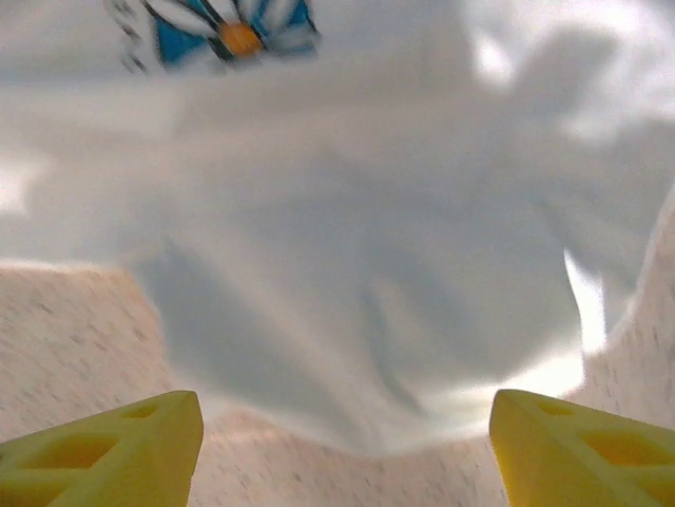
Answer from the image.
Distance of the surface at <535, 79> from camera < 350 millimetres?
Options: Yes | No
Yes
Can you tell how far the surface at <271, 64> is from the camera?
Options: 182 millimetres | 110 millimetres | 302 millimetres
182 millimetres
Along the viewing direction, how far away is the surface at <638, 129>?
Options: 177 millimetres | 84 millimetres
177 millimetres
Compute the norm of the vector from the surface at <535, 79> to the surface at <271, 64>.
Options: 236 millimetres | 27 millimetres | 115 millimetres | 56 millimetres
115 millimetres
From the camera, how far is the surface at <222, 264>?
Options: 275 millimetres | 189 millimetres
189 millimetres
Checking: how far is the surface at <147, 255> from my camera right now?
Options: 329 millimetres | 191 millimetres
191 millimetres
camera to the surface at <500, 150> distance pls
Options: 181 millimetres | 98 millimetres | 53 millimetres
181 millimetres
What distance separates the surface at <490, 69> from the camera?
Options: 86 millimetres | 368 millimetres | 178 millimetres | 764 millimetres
178 millimetres
